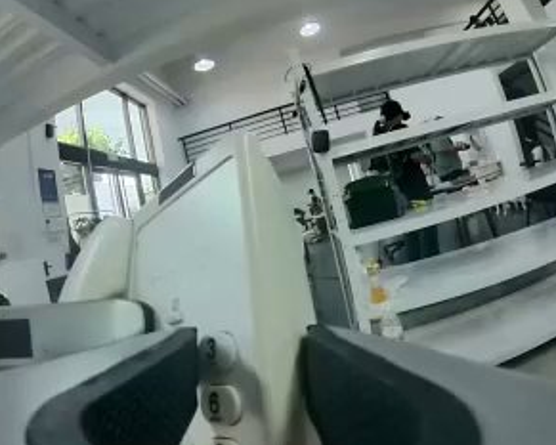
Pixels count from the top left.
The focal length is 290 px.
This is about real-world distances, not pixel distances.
Please estimate how far the spot at pixel (425, 132) lies from the spot at pixel (71, 62). A rough figure will do. Reply in plain English.
About 2.8 m.
depth from camera for the spot at pixel (314, 128)
A rough figure will do. Reply in plain English.
It's roughly 1.3 m from the lens.
Is the spot at pixel (134, 96) nearer to the camera than the spot at pixel (64, 220), or the other way round? Reply in plain English.
the spot at pixel (64, 220)
Give me the depth of the spot at pixel (184, 132). A rough figure will do. Reply in plain English.
Estimated at 7.7 m.
Looking at this photo, what's the depth of the spot at pixel (425, 132)? A rough figure will do. Reply in plain English.
1.3 m or so.
Distance of the spot at pixel (134, 96) relative to the spot at pixel (314, 128)? A rough figure will do. Reply in plain English.
Looks like 6.9 m.
